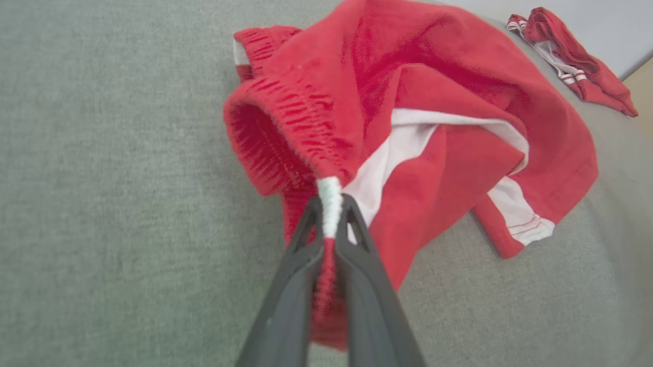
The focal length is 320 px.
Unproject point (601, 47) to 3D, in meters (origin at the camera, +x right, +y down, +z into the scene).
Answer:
(0.850, -0.423, 0.946)

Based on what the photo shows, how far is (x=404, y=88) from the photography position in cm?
15.4

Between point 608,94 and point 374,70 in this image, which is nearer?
point 374,70

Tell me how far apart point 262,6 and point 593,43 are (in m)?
1.12

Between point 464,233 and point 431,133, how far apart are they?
78 mm

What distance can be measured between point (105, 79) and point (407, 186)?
157mm

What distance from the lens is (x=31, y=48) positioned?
0.504 ft

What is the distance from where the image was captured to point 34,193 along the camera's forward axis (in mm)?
120

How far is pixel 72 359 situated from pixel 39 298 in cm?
2.5

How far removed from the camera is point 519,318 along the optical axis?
18.3cm

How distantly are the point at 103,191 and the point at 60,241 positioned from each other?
2.5 centimetres

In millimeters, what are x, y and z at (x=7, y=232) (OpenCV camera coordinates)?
(-119, 18, 111)

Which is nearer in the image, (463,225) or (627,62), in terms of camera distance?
(463,225)

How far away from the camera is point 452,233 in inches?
7.53

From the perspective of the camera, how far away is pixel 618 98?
0.46 m

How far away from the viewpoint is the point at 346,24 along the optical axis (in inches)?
5.59

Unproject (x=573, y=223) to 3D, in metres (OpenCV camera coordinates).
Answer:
(0.202, 0.032, 0.250)

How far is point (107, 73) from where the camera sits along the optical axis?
0.16 metres

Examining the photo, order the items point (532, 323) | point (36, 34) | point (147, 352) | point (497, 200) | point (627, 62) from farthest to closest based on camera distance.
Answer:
point (627, 62)
point (497, 200)
point (532, 323)
point (36, 34)
point (147, 352)

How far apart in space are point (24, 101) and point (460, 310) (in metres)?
0.24

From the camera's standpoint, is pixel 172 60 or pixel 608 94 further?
pixel 608 94

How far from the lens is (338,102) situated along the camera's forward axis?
118 mm

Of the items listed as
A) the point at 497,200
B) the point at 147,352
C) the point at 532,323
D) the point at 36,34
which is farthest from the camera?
the point at 497,200
